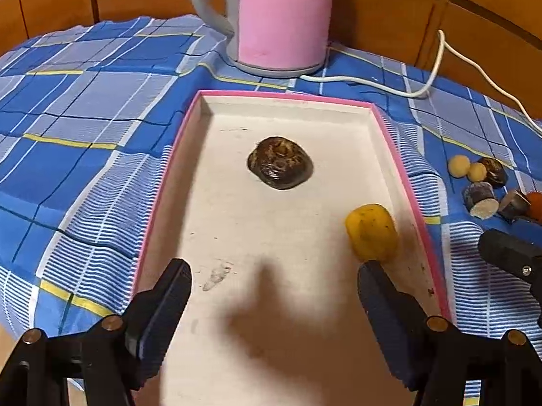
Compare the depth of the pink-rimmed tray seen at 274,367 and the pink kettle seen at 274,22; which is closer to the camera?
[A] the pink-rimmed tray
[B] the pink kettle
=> A
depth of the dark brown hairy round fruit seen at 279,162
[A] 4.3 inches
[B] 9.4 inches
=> B
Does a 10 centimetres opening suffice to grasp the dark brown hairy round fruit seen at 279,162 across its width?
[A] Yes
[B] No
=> A
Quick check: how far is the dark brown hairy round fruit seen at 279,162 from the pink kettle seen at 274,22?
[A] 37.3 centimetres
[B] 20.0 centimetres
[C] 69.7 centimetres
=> B
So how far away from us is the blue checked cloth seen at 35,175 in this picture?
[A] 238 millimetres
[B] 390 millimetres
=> A
